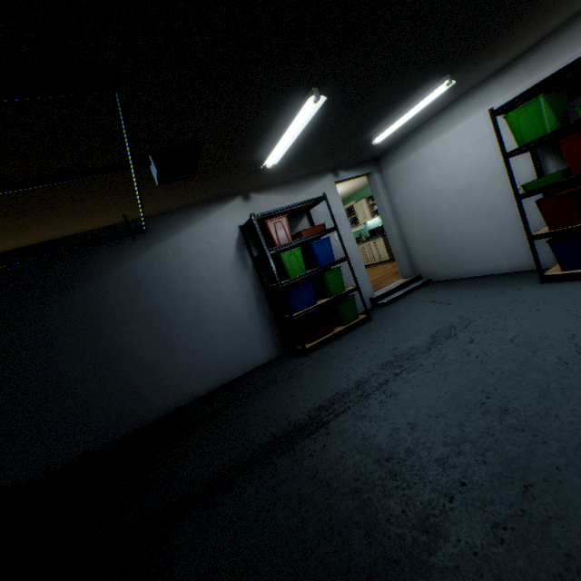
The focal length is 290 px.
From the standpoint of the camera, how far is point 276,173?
4.07 m

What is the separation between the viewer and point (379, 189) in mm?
5418

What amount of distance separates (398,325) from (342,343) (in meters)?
0.74

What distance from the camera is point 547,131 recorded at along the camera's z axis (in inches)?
111

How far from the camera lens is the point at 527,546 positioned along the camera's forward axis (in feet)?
3.35

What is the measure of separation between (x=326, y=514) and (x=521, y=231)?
13.7 feet

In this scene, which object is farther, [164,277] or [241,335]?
[241,335]

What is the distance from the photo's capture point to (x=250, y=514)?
5.32 feet

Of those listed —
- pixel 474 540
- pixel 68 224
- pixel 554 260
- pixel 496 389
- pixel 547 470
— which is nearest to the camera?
pixel 474 540

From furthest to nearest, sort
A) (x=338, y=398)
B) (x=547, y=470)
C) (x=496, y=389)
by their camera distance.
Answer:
(x=338, y=398), (x=496, y=389), (x=547, y=470)

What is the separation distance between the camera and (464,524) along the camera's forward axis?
117cm

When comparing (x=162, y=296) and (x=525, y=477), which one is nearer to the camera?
(x=525, y=477)

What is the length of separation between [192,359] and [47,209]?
226 cm

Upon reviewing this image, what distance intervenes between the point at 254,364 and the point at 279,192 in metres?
2.66

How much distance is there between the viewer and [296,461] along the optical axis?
1907 mm

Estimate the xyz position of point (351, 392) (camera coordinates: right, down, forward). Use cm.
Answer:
(53, 88, 251)

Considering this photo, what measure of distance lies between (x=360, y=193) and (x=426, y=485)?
932 cm

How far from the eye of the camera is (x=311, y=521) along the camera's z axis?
143cm

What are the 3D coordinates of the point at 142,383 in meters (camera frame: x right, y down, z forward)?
(-1.85, 1.16, 3.64)

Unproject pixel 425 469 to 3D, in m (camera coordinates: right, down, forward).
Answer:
(0.69, 0.91, 1.48)

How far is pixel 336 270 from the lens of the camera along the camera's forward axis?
422cm

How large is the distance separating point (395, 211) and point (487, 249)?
173 cm

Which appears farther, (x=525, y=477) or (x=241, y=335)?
(x=241, y=335)
